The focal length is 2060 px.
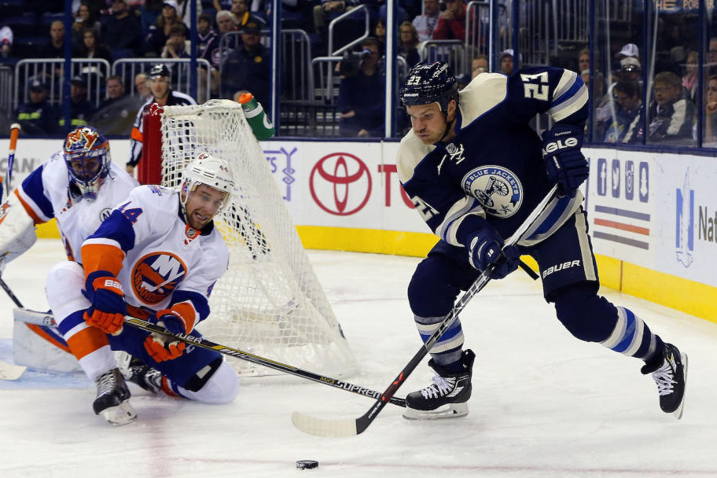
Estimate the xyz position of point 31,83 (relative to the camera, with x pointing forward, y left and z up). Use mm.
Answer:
(15347, 2437, 1156)

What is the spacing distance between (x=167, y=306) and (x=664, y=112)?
158 inches

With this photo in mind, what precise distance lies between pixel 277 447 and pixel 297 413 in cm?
16

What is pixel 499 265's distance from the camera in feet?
17.3

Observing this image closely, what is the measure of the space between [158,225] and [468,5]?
7620 mm

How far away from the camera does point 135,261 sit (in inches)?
235

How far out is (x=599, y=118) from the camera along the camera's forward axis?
10824mm

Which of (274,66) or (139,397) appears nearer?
(139,397)

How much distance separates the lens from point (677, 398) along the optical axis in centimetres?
559

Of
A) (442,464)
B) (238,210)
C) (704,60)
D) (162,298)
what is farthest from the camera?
(704,60)

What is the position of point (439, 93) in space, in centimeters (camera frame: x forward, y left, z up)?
(517, -20, 37)

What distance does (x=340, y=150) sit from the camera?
1309cm

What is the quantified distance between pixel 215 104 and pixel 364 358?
1.12 m

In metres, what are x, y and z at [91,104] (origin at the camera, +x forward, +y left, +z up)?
(14.99, 1.94, 0.98)

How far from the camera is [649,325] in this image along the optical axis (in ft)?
27.5

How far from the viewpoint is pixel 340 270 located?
38.4 feet

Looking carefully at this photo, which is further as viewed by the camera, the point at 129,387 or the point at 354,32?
the point at 354,32

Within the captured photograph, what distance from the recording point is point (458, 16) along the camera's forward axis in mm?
13316

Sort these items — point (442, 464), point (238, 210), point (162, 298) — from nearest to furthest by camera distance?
point (442, 464), point (162, 298), point (238, 210)

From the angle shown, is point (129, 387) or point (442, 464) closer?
point (442, 464)

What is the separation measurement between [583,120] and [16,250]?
2284 millimetres

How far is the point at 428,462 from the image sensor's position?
16.4 feet

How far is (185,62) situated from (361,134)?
1.91m
